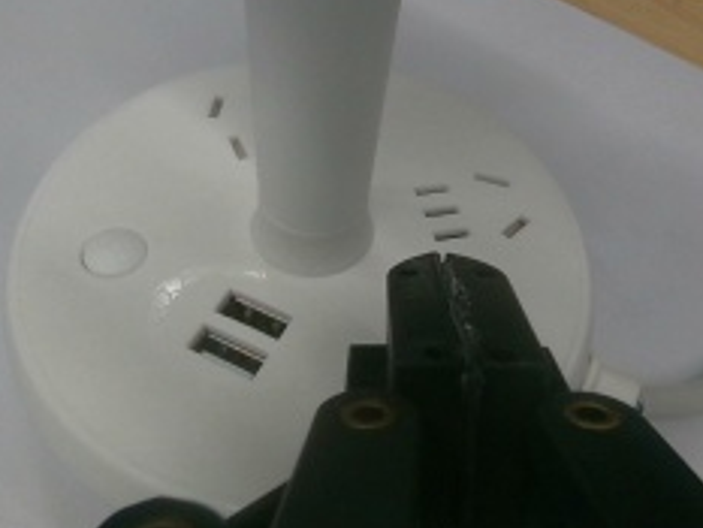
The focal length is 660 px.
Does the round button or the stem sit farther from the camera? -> The round button
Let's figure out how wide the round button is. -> About 1.1 cm
